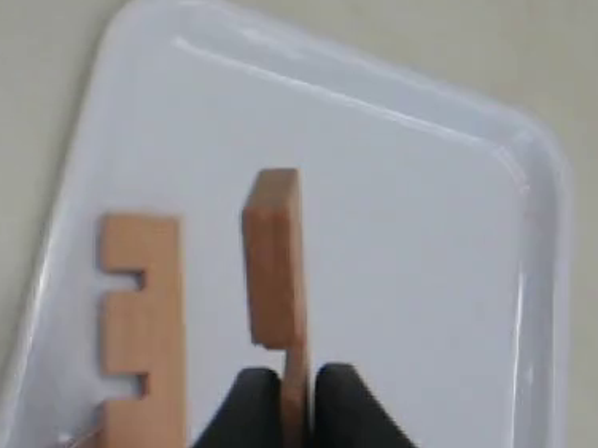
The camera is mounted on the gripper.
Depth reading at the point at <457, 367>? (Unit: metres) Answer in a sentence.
From the lens, the point at <457, 367> is about 0.292 m away.

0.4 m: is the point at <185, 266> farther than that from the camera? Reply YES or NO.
NO

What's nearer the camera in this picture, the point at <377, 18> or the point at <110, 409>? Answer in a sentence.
In the comparison between the point at <377, 18> and the point at <110, 409>, the closer to the camera is the point at <110, 409>.

